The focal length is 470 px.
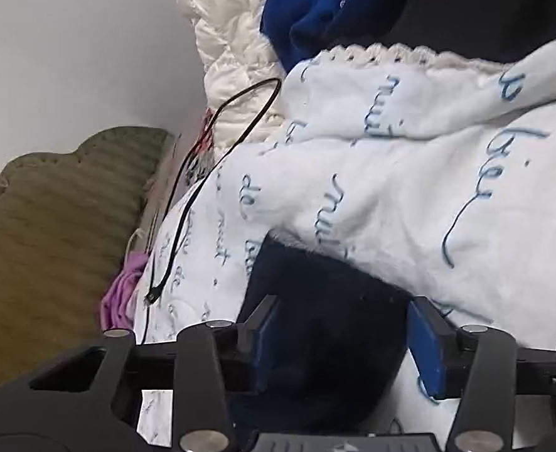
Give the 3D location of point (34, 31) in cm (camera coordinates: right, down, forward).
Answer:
(-99.9, -74.0, 155.8)

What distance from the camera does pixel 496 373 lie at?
0.236 feet

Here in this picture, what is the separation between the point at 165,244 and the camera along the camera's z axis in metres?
0.402

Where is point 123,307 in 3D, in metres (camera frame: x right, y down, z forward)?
(-0.295, 0.155, 0.838)

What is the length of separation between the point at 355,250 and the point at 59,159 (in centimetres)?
160.1

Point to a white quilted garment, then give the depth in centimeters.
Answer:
[223, 27], 40.2 centimeters

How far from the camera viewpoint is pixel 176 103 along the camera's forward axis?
1.750 metres

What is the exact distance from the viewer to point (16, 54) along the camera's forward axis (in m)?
1.629

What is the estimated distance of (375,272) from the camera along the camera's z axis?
0.150 metres

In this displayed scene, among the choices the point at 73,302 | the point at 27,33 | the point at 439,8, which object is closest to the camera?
the point at 439,8

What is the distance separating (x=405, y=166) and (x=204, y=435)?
110mm

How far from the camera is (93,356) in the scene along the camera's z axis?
0.282 feet

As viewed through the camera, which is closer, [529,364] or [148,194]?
[529,364]

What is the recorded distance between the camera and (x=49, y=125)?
159.6cm

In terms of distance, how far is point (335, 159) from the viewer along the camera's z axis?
0.177 m

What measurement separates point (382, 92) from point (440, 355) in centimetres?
11.1

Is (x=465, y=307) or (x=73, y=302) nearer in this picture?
(x=465, y=307)

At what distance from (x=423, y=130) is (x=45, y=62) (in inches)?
75.60
